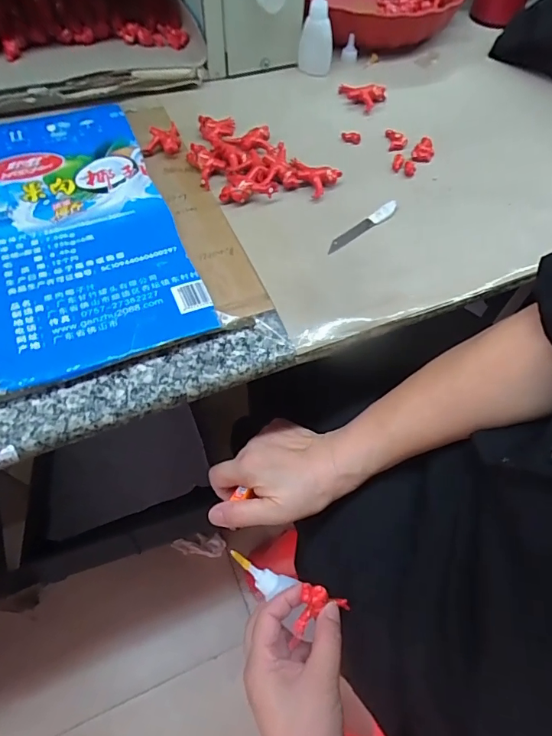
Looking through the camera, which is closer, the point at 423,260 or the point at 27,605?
the point at 423,260

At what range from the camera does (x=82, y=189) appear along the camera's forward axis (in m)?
0.38

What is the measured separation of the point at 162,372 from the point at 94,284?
0.280 ft

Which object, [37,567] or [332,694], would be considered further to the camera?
[37,567]

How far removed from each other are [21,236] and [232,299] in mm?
171

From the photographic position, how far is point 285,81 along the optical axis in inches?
19.32

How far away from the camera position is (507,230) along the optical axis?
1.265 ft

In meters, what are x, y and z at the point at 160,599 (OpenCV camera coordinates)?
(-0.240, 0.482, 0.941)

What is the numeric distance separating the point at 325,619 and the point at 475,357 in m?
0.22

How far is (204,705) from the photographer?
0.79 metres

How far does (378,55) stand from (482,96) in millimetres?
130

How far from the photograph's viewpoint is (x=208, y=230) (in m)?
0.36

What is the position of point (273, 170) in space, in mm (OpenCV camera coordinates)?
(-2, -169, 385)

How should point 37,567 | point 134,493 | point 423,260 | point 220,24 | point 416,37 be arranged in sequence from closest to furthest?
point 423,260 → point 220,24 → point 416,37 → point 37,567 → point 134,493

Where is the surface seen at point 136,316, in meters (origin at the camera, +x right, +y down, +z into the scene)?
(-0.095, -0.035, 0.309)

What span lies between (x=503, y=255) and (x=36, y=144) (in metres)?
0.42

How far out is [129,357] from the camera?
0.29 m

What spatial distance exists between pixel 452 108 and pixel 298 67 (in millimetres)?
177

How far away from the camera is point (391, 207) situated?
376mm

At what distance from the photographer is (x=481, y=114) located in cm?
46.9

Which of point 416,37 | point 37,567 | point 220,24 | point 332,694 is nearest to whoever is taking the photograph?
point 332,694

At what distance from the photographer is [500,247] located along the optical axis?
1.243 ft

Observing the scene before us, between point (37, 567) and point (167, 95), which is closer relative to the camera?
point (167, 95)
